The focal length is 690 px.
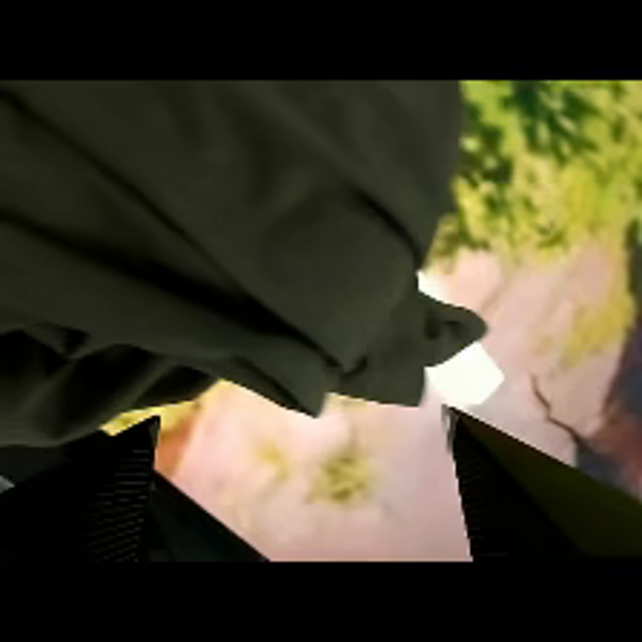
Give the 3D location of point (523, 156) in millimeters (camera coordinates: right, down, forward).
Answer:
(107, -84, 329)

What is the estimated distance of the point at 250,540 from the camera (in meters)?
0.329

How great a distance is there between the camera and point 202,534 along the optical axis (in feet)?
1.045

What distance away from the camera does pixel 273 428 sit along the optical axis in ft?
1.048

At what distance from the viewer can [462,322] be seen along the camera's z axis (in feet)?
1.086

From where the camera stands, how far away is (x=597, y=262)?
0.356 meters

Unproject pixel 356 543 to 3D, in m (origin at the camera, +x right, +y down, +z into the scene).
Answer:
(0.029, 0.107, 0.348)

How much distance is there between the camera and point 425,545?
362 millimetres

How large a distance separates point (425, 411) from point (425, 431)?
1.1cm

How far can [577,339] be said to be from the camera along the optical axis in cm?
36.4

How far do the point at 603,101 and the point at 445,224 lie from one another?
0.333ft

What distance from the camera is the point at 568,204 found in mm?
343

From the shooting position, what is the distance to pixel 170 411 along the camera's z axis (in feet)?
0.989

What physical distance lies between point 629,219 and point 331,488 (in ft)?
0.679

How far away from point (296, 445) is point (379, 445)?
43mm

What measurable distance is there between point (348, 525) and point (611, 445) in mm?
161

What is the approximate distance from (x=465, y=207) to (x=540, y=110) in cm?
5.9

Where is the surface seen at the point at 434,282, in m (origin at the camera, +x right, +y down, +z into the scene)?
(0.065, -0.024, 0.330)
